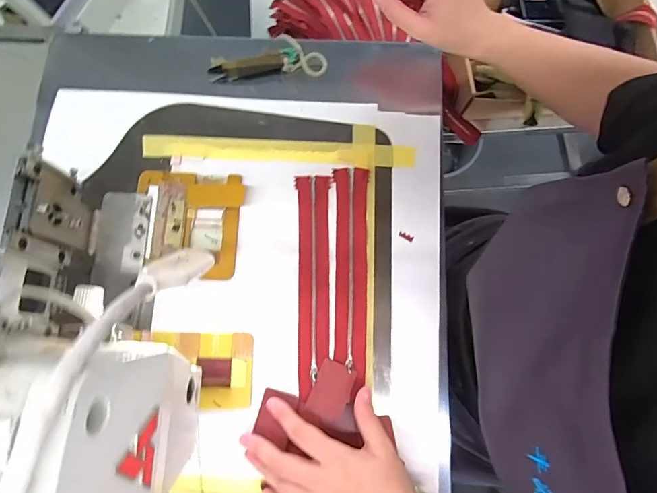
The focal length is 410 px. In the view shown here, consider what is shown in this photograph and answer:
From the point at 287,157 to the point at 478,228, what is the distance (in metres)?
0.287

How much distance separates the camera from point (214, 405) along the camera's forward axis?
0.386 m

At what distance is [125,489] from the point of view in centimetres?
18.4

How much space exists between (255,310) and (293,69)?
0.908ft

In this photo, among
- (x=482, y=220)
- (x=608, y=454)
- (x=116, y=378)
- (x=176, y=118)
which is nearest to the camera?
(x=116, y=378)

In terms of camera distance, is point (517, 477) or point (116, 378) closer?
point (116, 378)

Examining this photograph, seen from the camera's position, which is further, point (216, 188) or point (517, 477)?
point (216, 188)

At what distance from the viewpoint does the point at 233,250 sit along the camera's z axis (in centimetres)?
42.5

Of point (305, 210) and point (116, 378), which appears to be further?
point (305, 210)

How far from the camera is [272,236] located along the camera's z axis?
42.9cm

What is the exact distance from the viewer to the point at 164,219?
425mm

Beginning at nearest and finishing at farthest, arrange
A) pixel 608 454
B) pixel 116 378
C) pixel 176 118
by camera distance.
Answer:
pixel 116 378
pixel 608 454
pixel 176 118

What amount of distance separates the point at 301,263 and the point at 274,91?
0.202 meters

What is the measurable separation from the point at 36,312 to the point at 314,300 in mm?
252

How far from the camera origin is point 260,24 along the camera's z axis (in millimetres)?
797

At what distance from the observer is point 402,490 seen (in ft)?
1.102

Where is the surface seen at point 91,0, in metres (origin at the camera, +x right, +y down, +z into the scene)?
(-0.359, -0.372, 0.613)

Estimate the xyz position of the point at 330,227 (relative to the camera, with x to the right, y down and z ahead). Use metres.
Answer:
(0.001, -0.020, 0.435)

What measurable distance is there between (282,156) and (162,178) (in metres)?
0.130

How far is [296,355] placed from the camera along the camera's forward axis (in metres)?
0.407

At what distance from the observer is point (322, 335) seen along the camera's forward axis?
413mm

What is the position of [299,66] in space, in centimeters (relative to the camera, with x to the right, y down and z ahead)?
(-3.3, -20.6, 47.2)

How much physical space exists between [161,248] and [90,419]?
0.904 feet
